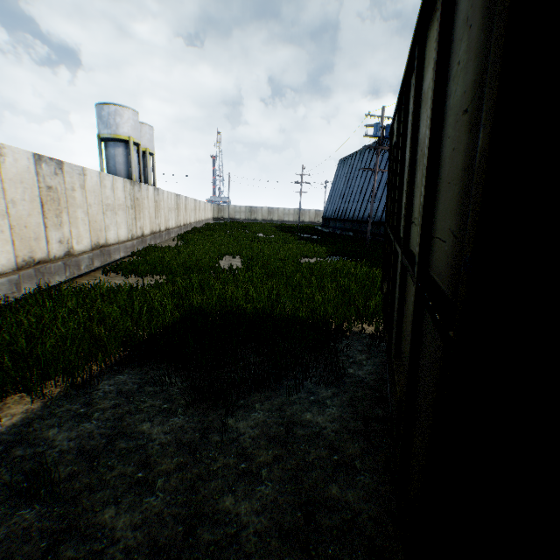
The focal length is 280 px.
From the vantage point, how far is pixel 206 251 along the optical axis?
1540 cm

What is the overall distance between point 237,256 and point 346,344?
1169 centimetres

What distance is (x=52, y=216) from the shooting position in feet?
26.9

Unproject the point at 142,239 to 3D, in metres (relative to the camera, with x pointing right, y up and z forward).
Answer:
(-7.80, 2.30, 15.85)

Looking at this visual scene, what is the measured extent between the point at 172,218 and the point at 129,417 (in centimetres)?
2233

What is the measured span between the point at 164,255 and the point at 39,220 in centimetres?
540

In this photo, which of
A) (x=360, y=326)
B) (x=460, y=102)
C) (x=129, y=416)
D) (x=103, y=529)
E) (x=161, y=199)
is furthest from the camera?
(x=161, y=199)

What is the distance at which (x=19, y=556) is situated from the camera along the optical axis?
2.07m

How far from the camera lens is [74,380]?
393 cm

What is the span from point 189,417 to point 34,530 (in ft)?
5.07

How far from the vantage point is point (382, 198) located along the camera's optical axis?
95.9ft

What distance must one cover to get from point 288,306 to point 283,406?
310 cm

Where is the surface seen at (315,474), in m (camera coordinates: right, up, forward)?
(0.36, -1.97, 2.83)

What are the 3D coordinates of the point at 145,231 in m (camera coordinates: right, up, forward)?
(-7.94, 2.87, 16.56)

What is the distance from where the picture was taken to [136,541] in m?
2.19

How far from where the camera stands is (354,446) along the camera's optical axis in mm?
3199

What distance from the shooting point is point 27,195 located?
23.7 feet

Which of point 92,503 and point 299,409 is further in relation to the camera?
point 299,409

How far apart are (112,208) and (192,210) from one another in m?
22.1

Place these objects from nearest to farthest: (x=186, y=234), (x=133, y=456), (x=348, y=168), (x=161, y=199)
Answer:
(x=133, y=456) → (x=161, y=199) → (x=186, y=234) → (x=348, y=168)

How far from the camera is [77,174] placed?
9438 millimetres

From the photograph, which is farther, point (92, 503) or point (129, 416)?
point (129, 416)

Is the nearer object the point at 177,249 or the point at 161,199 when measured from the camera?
the point at 177,249
